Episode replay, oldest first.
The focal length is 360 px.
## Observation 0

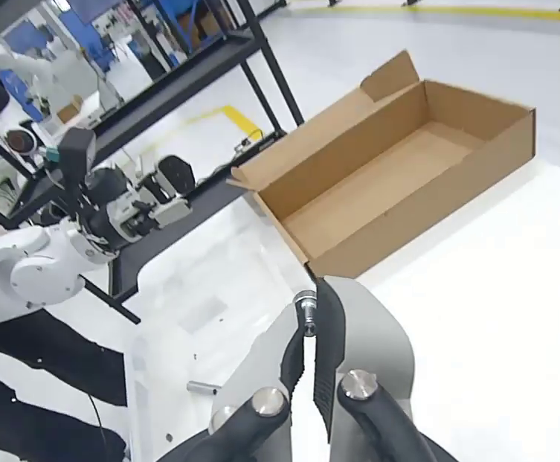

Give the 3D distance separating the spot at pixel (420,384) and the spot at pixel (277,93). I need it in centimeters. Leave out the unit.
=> 241.9
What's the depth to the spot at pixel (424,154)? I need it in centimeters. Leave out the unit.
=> 54.1
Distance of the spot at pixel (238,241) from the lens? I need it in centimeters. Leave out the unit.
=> 61.9
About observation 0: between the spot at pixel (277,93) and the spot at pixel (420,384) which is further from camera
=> spot at pixel (277,93)
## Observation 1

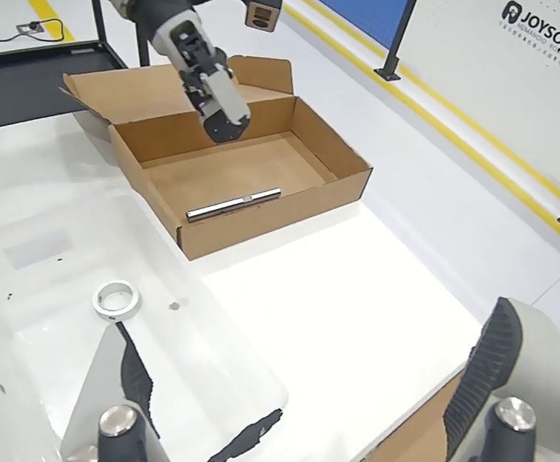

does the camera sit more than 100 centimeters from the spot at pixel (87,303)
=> No.
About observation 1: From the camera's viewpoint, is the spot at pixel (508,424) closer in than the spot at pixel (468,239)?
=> Yes.
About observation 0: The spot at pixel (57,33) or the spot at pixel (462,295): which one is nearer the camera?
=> spot at pixel (462,295)
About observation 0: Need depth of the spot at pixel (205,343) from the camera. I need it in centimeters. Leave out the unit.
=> 47.8
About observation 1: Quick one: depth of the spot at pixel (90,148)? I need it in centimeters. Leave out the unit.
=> 58.5
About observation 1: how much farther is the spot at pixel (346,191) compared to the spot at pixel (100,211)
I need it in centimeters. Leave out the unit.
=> 13.8
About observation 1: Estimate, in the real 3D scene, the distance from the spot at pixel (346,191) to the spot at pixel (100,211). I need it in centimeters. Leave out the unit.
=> 33.0
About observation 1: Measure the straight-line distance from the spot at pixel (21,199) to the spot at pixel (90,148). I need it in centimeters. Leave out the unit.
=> 12.7
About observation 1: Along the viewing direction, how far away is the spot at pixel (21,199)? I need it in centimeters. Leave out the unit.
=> 50.0
